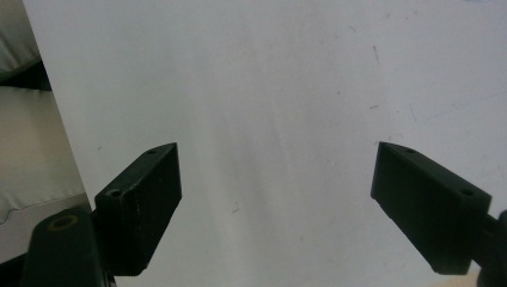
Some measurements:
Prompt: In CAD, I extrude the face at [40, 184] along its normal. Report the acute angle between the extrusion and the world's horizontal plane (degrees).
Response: 60 degrees

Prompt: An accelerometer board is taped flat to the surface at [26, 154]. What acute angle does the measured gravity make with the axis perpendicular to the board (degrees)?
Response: 12 degrees

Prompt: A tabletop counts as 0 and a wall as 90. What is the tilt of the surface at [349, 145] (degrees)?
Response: 0 degrees

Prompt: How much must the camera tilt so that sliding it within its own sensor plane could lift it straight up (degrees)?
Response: 88 degrees

